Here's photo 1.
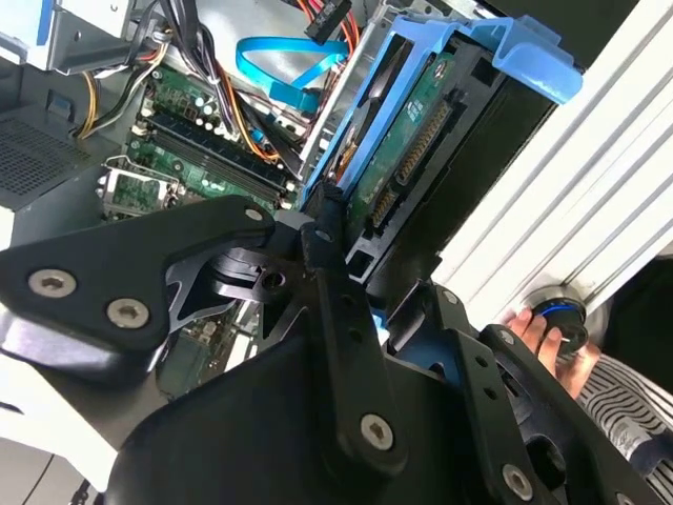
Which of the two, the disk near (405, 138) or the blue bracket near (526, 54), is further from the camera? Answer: The disk.
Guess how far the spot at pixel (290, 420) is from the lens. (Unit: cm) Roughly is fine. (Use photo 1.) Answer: The camera is 7 centimeters from the spot at pixel (290, 420).
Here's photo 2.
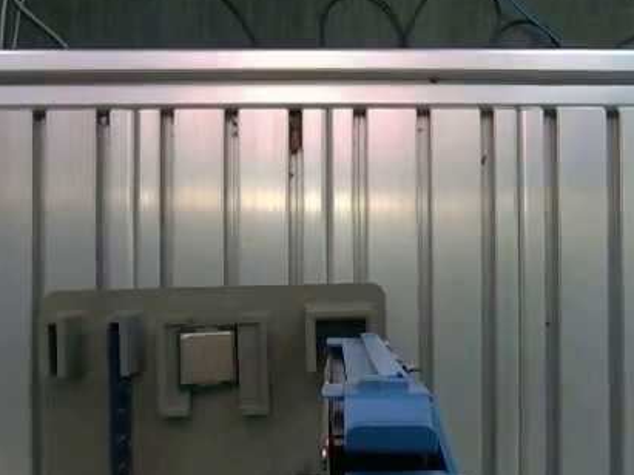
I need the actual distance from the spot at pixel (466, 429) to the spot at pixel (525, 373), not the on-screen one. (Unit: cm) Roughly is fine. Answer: It comes to 5 centimeters.
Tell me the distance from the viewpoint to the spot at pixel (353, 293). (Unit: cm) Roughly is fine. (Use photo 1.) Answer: The spot at pixel (353, 293) sits about 9 centimeters away.
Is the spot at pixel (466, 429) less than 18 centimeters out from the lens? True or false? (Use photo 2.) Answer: False.
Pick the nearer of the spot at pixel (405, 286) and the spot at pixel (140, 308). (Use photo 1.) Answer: The spot at pixel (140, 308) is the nearer one.
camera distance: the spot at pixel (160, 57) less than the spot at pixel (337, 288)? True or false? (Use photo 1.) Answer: False.
